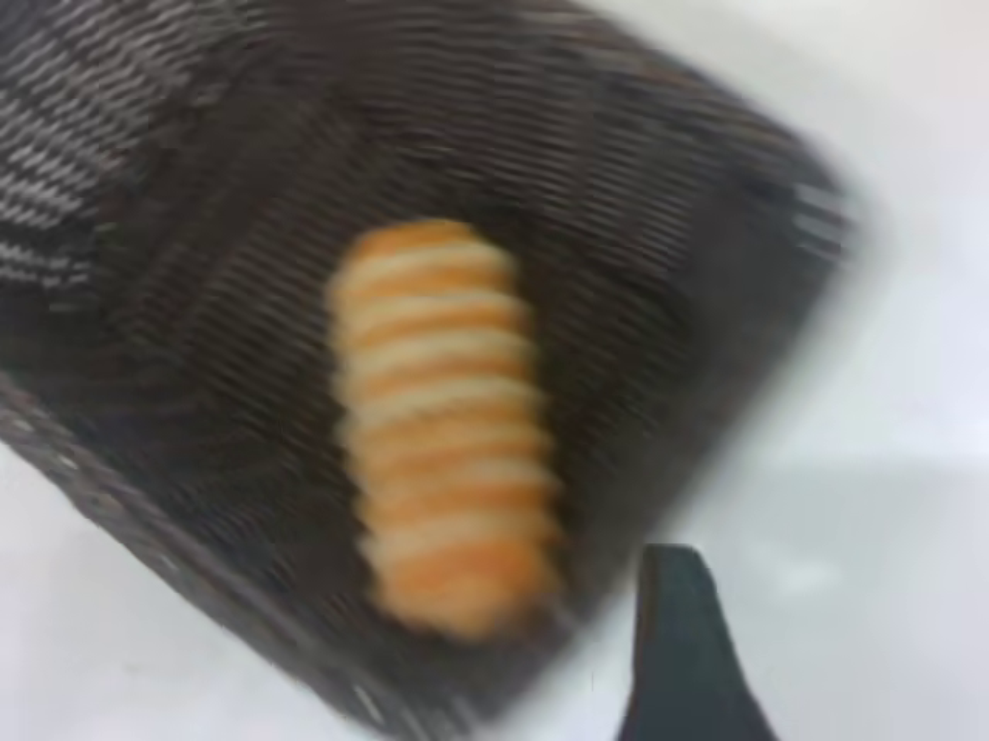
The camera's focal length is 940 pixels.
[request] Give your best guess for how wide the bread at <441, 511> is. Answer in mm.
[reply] 67
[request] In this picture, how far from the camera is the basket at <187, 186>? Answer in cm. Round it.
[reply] 40
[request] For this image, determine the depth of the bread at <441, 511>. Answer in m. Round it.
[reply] 0.28
